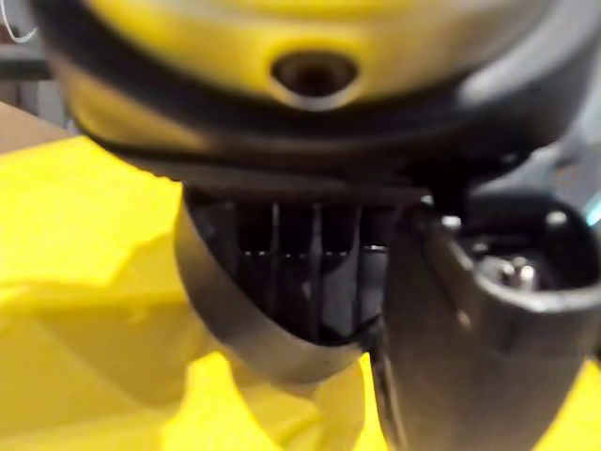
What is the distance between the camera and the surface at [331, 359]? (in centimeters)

Around 9.2cm

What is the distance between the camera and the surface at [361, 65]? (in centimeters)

Around 4.2cm

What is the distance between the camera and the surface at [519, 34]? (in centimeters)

Around 4.1cm

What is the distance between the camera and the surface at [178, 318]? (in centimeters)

Around 13.7cm

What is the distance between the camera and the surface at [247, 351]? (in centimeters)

Around 9.4cm

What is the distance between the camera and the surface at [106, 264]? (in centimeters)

Around 14.3cm

